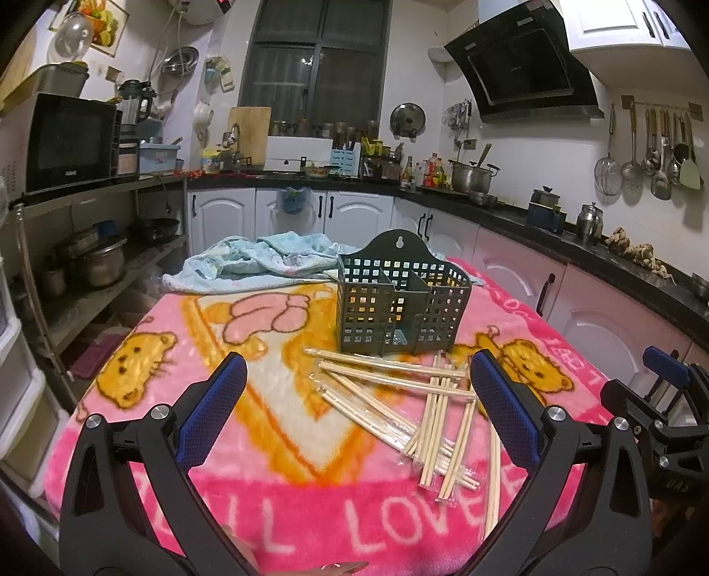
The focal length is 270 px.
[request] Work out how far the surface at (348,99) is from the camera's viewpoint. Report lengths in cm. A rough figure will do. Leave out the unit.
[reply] 184
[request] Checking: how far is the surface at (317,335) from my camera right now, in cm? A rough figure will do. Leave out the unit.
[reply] 39
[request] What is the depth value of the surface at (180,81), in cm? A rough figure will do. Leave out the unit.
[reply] 113
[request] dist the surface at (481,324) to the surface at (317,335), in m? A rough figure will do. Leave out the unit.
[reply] 0.29
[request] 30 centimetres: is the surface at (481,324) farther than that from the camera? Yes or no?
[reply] Yes.
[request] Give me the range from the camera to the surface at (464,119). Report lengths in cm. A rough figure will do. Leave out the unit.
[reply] 162
